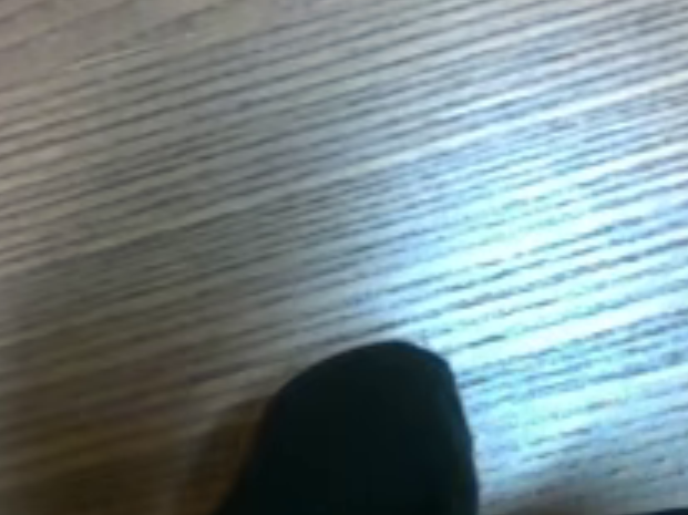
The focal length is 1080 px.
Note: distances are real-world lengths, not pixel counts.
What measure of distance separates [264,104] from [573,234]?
6.8cm

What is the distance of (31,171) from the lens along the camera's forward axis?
0.22 metres

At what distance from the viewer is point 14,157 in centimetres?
22.4

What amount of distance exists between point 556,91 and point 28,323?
11.8cm

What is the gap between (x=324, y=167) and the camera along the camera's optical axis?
0.733 feet

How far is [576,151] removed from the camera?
223mm

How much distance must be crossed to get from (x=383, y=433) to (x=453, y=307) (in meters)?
0.03

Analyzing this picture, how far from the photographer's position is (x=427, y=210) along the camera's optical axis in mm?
223

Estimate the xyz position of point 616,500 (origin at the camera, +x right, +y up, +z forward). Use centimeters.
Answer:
(5.5, -4.9, 21.8)

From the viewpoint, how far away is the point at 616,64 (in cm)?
22.5

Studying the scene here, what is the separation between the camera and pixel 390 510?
205 mm

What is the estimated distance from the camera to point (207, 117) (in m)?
0.22

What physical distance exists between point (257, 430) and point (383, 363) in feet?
0.10

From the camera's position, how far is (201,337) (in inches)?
8.69

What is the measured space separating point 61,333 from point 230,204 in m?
0.04

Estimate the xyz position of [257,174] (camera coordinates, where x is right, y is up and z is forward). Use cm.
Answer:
(-1.8, 1.7, 22.3)

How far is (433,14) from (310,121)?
3.3 centimetres

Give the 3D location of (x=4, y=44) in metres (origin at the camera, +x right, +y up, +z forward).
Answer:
(-0.071, 0.044, 0.225)
